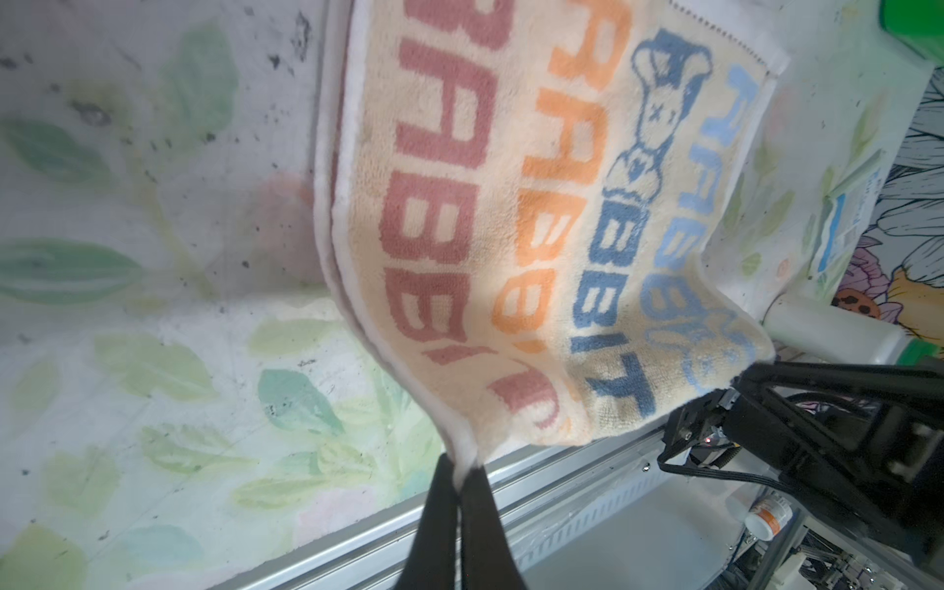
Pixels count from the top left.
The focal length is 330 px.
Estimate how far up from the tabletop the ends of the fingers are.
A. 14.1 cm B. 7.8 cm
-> B.
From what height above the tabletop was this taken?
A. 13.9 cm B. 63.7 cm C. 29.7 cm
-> A.
